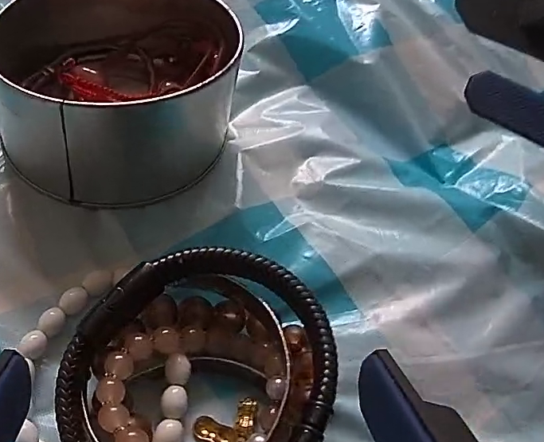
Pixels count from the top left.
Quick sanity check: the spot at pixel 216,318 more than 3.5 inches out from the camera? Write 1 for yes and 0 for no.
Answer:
1
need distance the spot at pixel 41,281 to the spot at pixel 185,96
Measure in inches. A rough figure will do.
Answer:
The spot at pixel 185,96 lies at a distance from the spot at pixel 41,281 of about 3 inches.
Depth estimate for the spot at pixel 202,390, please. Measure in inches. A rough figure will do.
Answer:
From the look of it, the spot at pixel 202,390 is 6 inches from the camera.
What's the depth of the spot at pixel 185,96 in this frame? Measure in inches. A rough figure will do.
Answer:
Seen from the camera, the spot at pixel 185,96 lies at a depth of 6 inches.
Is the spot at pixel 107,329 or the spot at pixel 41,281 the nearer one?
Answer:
Comparing the spot at pixel 107,329 with the spot at pixel 41,281, the nearer to the camera is the spot at pixel 107,329.
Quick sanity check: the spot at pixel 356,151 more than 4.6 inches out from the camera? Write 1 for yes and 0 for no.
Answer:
1
